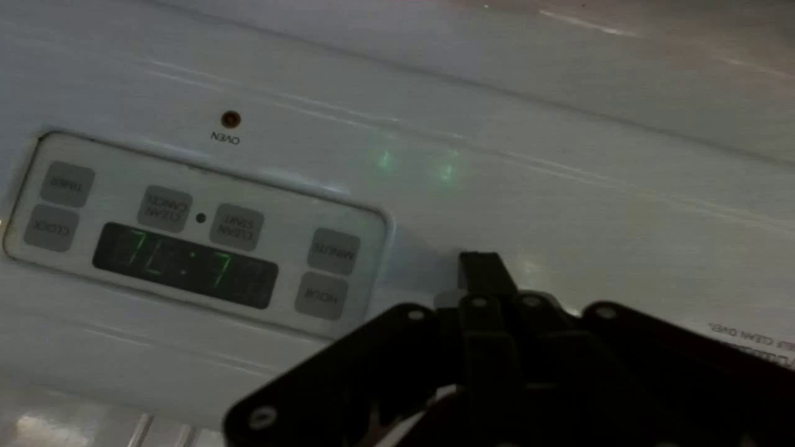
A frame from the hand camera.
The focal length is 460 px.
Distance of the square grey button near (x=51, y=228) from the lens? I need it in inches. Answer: 7.1 in
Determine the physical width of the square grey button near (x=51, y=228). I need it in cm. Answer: 1.8 cm
